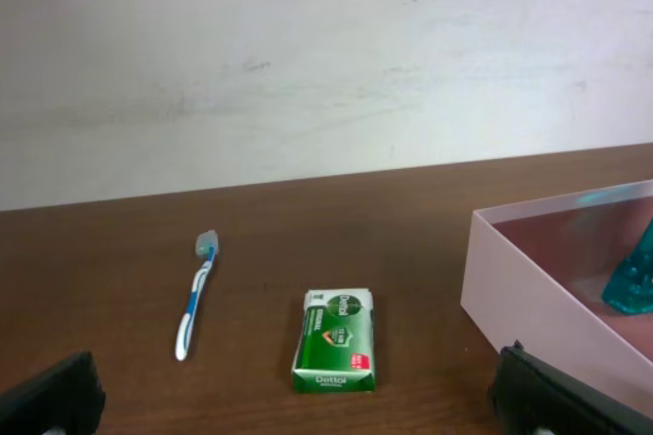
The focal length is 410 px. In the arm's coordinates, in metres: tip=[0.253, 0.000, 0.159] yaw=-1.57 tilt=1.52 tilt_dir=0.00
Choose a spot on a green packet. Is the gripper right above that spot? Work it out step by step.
Green packet: at (333, 361)
Where the gripper would land: below the picture
Error right in the picture ≈ 0.010 m
Error up in the picture ≈ 0.134 m
Picture right, in the arm's axes = (cos(yaw), sin(yaw)) = (cos(-1.57), sin(-1.57)) = (0.001, -1.000)
Picture up, in the arm's axes = (-sin(yaw), cos(yaw)) = (1.000, 0.001)
Move = error right × picture right + error up × picture up = 0.010 × (0.001, -1.000) + 0.134 × (1.000, 0.001) = (0.134, -0.010) m
Goal = tip + move = (0.253, 0.000) + (0.134, -0.010) = (0.387, -0.010) m
Distance to move = √(0.134² + (-0.010)²) = 0.134 m
Lined up (within 0.02 m)? 0.134 ≥ 0.02, so no
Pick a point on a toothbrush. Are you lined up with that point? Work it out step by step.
Toothbrush: at (207, 245)
Where the gripper would land: below the picture
Error right in the picture ≈ -0.120 m
Error up in the picture ≈ 0.329 m
Picture right, in the arm's axes = (cos(yaw), sin(yaw)) = (cos(-1.57), sin(-1.57)) = (0.001, -1.000)
Picture up, in the arm's axes = (-sin(yaw), cos(yaw)) = (1.000, 0.001)
Move = error right × picture right + error up × picture up = -0.120 × (0.001, -1.000) + 0.329 × (1.000, 0.001) = (0.329, 0.120) m
Goal = tip + move = (0.253, 0.000) + (0.329, 0.120) = (0.582, 0.120) m
Distance to move = √(0.329² + 0.120²) = 0.350 m
Lined up (within 0.02 m)? 0.350 ≥ 0.02, so no
